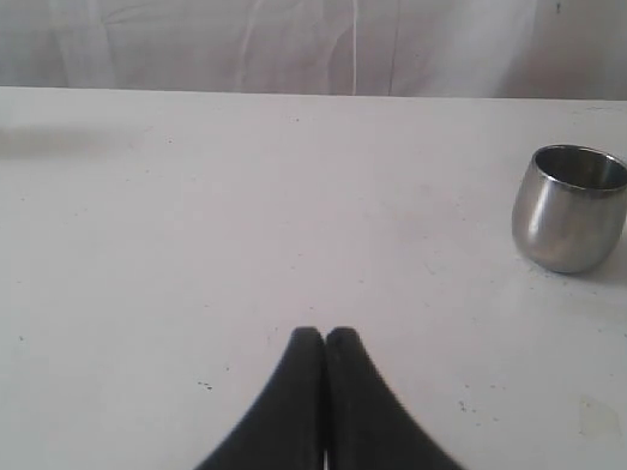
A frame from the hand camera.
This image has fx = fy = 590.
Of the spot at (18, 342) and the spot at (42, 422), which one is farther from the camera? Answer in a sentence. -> It would be the spot at (18, 342).
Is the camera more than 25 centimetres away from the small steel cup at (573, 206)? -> Yes.
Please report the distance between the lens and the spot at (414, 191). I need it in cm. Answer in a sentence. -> The spot at (414, 191) sits about 53.0 centimetres away.
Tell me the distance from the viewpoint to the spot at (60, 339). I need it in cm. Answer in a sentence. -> It's about 35.8 centimetres away.
